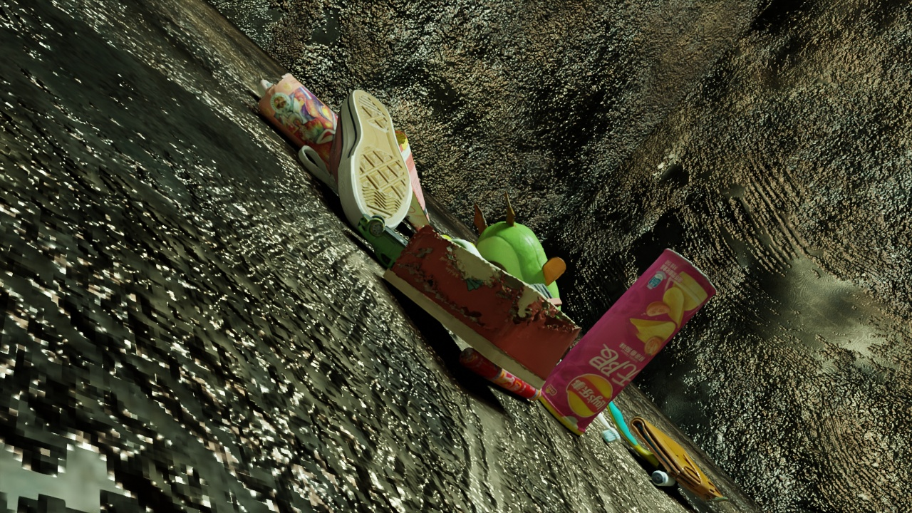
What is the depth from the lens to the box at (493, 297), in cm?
56.5
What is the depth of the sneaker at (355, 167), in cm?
78.5
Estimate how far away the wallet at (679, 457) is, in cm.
89.7
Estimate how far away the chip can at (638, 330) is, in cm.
69.9
